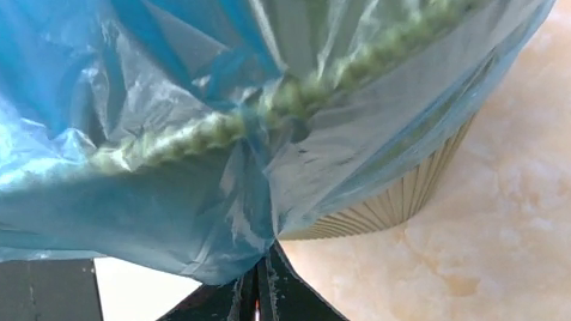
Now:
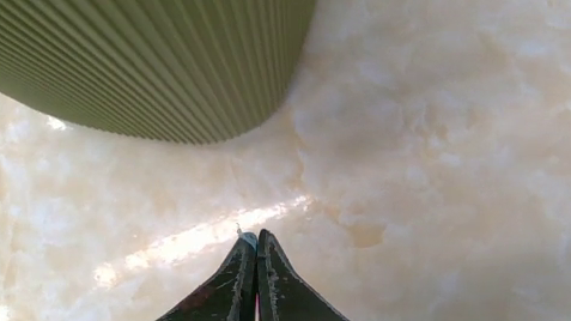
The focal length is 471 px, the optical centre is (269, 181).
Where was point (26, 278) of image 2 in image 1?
[174, 301]
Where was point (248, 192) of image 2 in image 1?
[358, 242]
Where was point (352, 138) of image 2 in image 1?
[451, 200]
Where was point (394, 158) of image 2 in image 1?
[489, 220]
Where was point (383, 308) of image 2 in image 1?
out of view
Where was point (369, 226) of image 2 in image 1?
[465, 279]
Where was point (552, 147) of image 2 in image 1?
out of view
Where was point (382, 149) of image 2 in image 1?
[478, 211]
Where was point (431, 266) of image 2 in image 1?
[522, 318]
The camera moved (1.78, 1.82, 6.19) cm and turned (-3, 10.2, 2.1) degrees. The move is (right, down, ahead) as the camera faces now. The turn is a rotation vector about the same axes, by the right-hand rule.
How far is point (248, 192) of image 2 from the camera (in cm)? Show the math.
Same point in image 1: (358, 242)
Lens distortion: small
Corrected for the turn = (358, 242) rotated by (3, -10.2, -2.1) degrees = (275, 214)
Disparity in x = 275 - 248 = 27 px
Pixels from centre = 275 - 269 = 6 px
Depth = (focal length × move right - pixels from centre × move ahead) / disparity = (471 × 1.78 - 6 × 6.19) / 27 = (838.38 - 37.14) / 27 = 801.24 / 27 = 29.7 cm
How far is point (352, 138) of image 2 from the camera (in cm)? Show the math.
Same point in image 1: (451, 200)
Lens distortion: small
Corrected for the turn = (451, 200) rotated by (3, -10.2, -2.1) degrees = (360, 170)
Disparity in y = 170 - 138 = 32 px
Pixels from centre = 170 - 181 = -11 px
Depth = (focal length × move down - pixels from centre × move ahead) / disparity = (471 × 1.82 - (-11) × 6.19) / 32 = (857.22 - (-68.09)) / 32 = 925.31 / 32 = 28.9 cm
